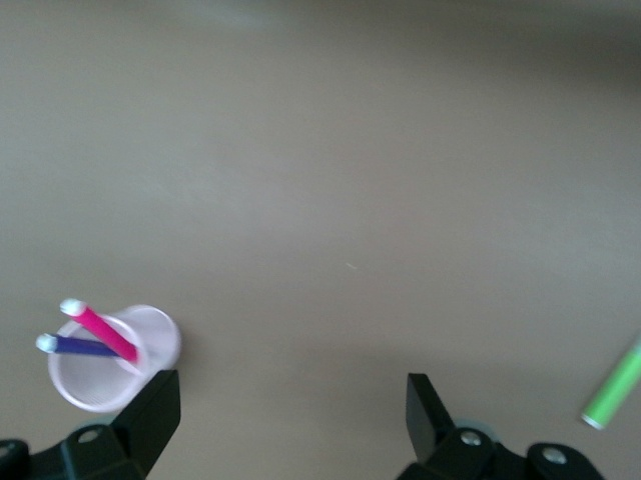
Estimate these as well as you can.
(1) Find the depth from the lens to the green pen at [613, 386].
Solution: ~44.5cm
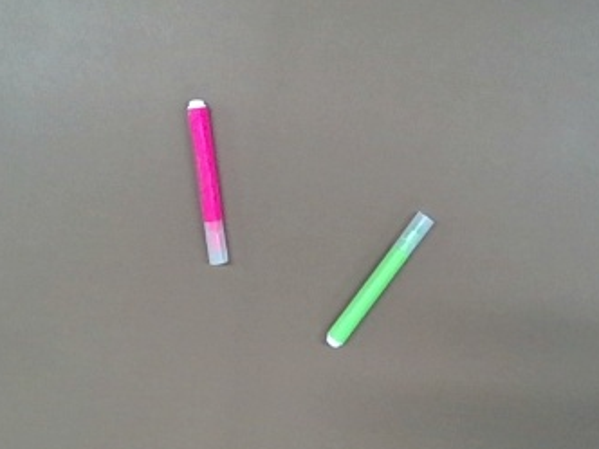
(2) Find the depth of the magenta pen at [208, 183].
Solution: ~56.0cm
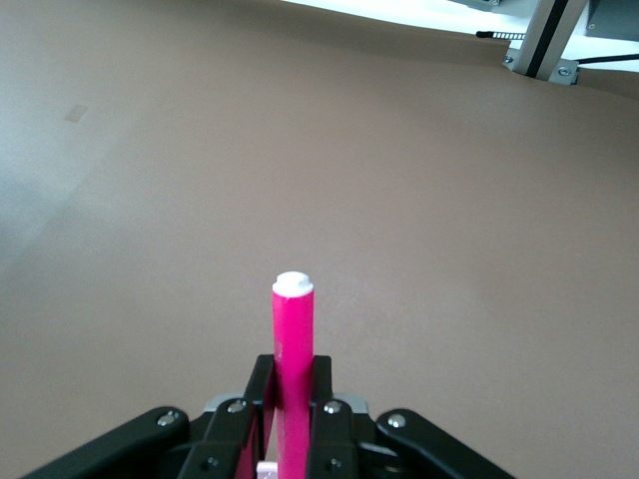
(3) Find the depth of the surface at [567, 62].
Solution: ~42.1cm
